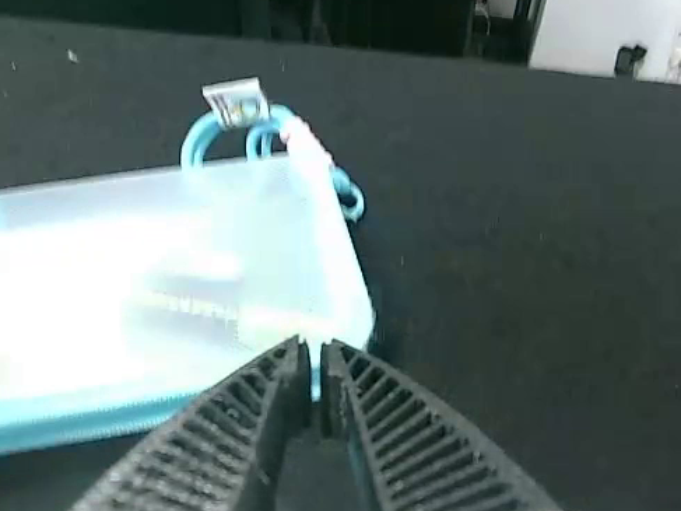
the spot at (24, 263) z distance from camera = 27 centimetres.
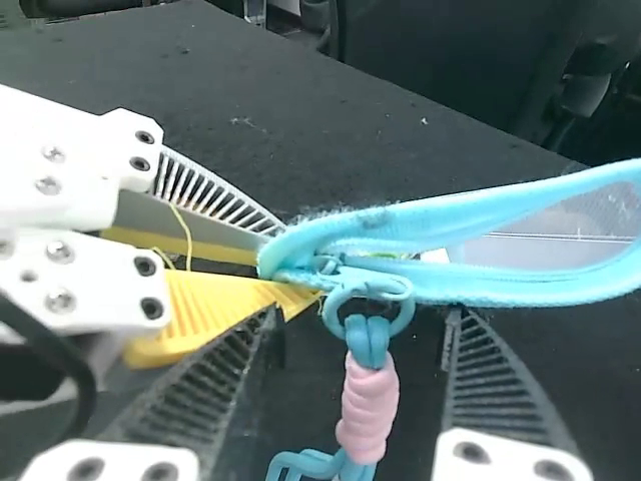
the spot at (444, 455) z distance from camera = 8 centimetres.
